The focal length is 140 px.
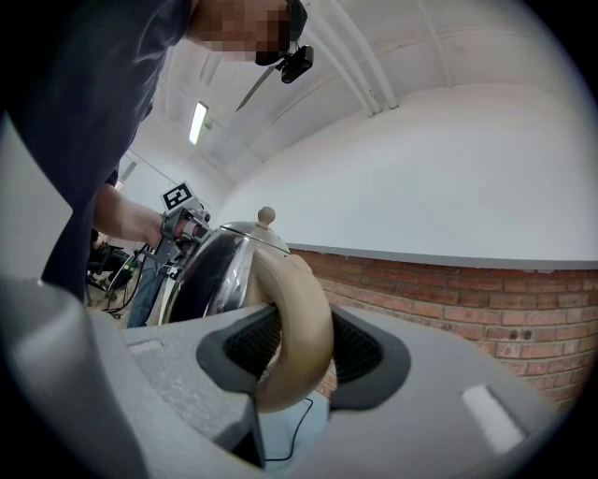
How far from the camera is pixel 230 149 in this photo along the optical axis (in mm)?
2303

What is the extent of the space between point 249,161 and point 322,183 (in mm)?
2288

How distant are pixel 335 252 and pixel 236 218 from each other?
1.563 metres

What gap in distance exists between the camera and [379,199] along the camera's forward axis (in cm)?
56.8

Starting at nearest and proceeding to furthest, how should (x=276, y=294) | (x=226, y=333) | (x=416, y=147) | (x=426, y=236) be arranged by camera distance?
(x=226, y=333) → (x=276, y=294) → (x=426, y=236) → (x=416, y=147)

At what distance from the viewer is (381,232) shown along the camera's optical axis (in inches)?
19.71

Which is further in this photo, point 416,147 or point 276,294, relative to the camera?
point 416,147

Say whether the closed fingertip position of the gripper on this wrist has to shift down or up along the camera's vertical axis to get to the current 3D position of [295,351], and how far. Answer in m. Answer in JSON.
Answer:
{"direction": "down", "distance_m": 0.020}

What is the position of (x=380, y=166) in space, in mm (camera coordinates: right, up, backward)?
(421, 398, -648)

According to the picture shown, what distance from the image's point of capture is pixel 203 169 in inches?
109.18

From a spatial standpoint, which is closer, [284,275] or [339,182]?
[284,275]

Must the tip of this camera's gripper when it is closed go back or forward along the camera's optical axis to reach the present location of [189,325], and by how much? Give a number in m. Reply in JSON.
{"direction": "back", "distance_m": 0.045}

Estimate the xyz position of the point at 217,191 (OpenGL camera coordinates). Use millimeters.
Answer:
(-2054, 1199, -3045)

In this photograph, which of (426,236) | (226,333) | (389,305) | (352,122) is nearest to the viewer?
(226,333)

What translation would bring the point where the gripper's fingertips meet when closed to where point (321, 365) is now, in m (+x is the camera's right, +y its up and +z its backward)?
(0.021, -0.033, 0.028)

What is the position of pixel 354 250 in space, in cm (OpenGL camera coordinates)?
(21.5, -3.9, -55.8)

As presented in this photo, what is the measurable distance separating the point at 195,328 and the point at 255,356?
43 millimetres

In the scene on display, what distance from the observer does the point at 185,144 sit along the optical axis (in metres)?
2.405

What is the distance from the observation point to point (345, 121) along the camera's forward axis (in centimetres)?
121.2

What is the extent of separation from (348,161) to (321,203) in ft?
1.190

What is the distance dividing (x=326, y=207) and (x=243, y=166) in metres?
2.705

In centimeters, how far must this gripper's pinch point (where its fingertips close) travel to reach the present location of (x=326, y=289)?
62.2

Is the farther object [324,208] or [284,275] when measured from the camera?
[324,208]

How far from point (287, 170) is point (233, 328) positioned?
1582mm

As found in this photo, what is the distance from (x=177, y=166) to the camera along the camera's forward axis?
2.381 meters

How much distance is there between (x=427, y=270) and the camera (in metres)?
0.432

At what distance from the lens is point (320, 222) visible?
29.32 inches
